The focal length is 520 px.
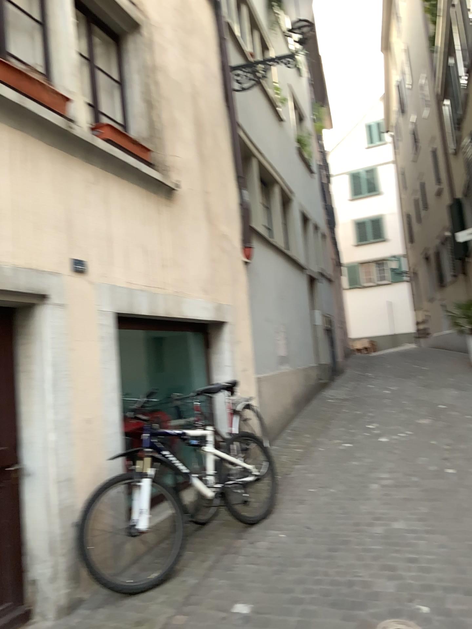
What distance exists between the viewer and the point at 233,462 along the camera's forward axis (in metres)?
3.71

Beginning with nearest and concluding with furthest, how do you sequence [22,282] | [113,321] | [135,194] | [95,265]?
[22,282] → [95,265] → [113,321] → [135,194]

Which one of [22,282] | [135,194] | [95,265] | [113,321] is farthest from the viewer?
[135,194]

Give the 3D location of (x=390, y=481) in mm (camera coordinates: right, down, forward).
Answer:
(1268, 1392, 4293)

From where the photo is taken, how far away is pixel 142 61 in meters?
4.45

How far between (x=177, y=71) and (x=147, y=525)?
153 inches

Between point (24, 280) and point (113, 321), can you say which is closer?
point (24, 280)

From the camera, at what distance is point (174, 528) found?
11.1 feet

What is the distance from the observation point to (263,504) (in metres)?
3.91

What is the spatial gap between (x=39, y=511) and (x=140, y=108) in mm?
3153

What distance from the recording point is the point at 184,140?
15.4 ft

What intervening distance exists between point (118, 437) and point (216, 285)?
5.60 ft

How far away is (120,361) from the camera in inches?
185

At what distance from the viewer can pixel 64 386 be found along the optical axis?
9.63ft

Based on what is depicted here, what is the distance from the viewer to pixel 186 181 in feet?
15.1

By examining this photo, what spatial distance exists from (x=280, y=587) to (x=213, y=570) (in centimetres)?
45

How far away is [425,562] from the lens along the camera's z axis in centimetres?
292

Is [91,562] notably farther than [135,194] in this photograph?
No

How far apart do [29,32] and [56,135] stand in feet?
2.75

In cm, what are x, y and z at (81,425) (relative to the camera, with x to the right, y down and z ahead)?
(-90, 65, 303)

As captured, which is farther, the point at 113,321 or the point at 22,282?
the point at 113,321

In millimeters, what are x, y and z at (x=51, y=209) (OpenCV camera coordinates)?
(-1071, -600, 3012)

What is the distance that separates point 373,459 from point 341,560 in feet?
6.67
